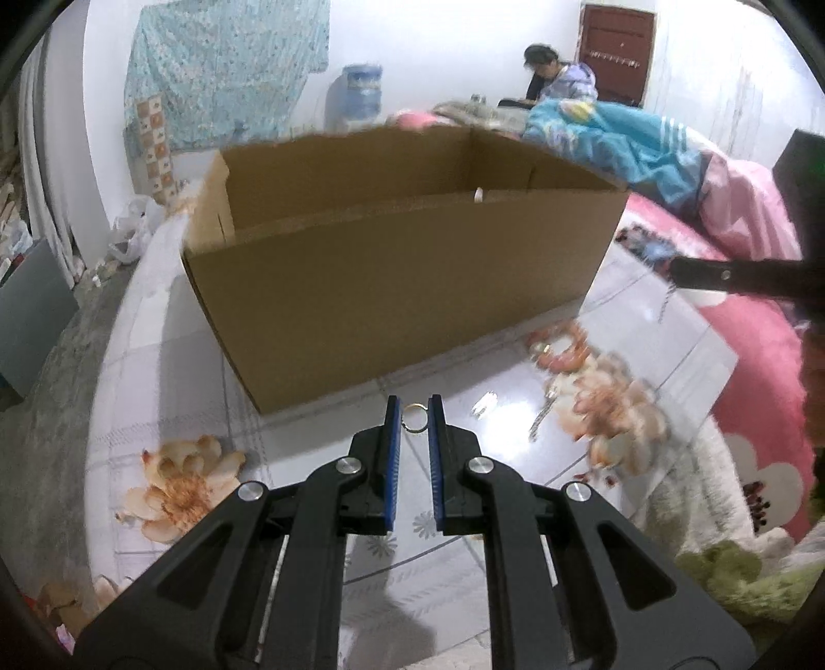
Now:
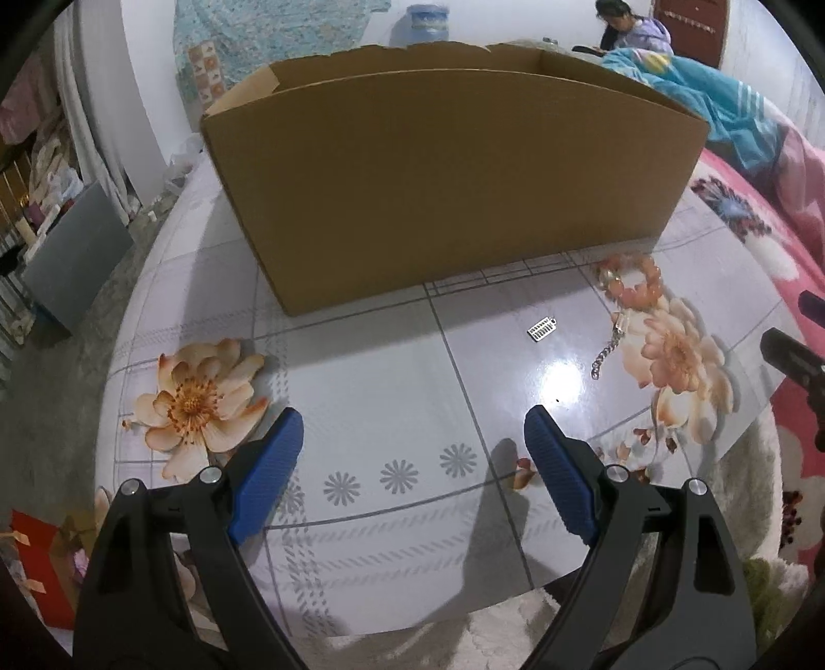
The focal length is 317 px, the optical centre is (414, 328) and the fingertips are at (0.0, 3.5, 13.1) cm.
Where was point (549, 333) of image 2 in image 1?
[489, 409]
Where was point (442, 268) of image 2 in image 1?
[392, 362]
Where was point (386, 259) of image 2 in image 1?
[346, 362]
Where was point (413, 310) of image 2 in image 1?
[370, 403]
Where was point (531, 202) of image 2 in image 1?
[468, 300]
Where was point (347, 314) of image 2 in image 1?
[313, 410]
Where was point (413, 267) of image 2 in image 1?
[366, 365]
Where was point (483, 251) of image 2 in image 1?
[427, 345]
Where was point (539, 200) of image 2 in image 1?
[474, 297]
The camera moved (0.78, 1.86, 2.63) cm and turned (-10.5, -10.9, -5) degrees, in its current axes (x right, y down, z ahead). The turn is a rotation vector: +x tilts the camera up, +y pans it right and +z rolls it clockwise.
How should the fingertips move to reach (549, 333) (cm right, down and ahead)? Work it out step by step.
Match in image 1: (489, 409)
Lens distortion: too large to triangulate
Depth: about 15.3 cm
Right of the camera: about 6.9 cm
Down from the camera: about 0.3 cm
From the fingertips = (right, down, depth) - fingertips = (6.9, 0.3, 15.3) - (0.0, 3.5, 13.1) = (6.9, -3.2, 2.2) cm
If I closed now, would that point be between the fingertips? no
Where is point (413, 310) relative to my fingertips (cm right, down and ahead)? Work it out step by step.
Match in image 1: (370, 403)
Lens distortion: small
With the camera's turn undone = (370, 403) rotated by (10.5, 10.9, 5) degrees = (427, 342)
Parallax in y = 342 - 310 = 32 px
Pixels from centre = 342 - 328 = 14 px
Depth = (focal length * move down - pixels from centre * move ahead) / parallax = (317 * 1.86 - 14 * 2.63) / 32 = (589.62 - 36.82) / 32 = 552.8 / 32 = 17.3 cm
Right of the camera = (x - centre x) * depth / focal length = (413 - 414) * 17.3 / 317 = -0.1 cm
Down from the camera = (y - centre y) * depth / focal length = (310 - 328) * 17.3 / 317 = -1.0 cm
From the fingertips = (right, down, depth) - fingertips = (-0.1, -1.0, 17.3) - (0.0, 3.5, 13.1) = (-0.1, -4.5, 4.2) cm
If I closed now, would that point be between the fingertips? no
